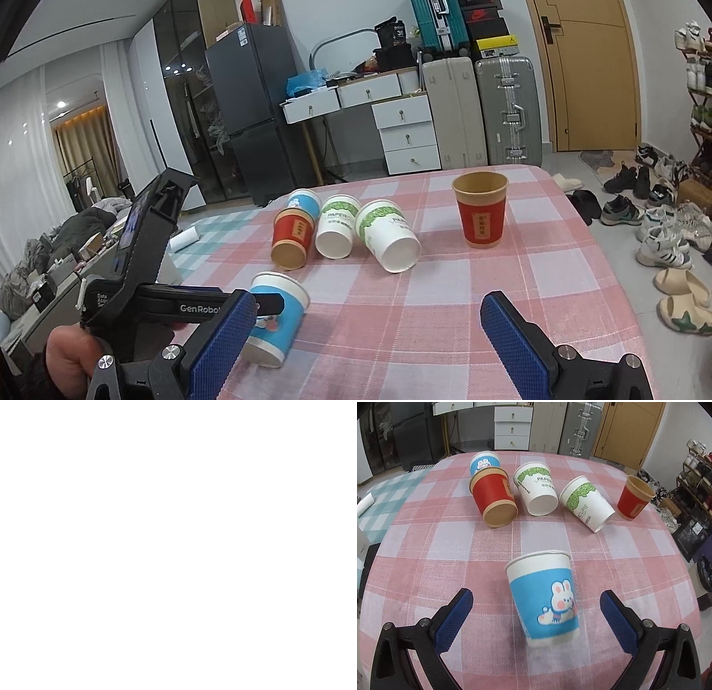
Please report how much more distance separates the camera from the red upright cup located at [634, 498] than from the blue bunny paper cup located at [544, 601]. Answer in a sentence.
Along the depth axis, the red upright cup located at [634, 498] lies beyond the blue bunny paper cup located at [544, 601] by 12.0 centimeters.
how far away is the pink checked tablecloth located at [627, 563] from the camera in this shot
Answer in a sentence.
The scene depth at the pink checked tablecloth located at [627, 563] is 23.2 centimeters.
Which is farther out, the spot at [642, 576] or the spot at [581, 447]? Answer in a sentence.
Between the spot at [642, 576] and the spot at [581, 447], the one lying at greater depth is the spot at [581, 447].
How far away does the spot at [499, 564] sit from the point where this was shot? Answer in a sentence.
The distance from the camera to the spot at [499, 564] is 21.6 centimeters.
